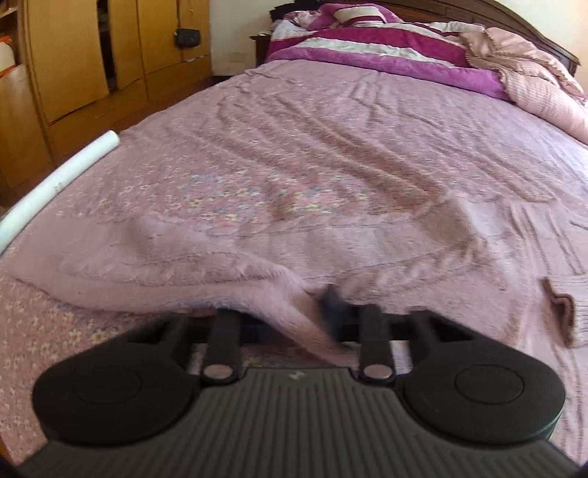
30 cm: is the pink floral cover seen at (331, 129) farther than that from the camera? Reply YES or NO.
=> YES
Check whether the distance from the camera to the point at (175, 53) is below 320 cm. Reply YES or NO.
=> YES
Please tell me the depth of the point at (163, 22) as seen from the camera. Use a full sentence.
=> The range from the camera to the point at (163, 22) is 134.7 cm.
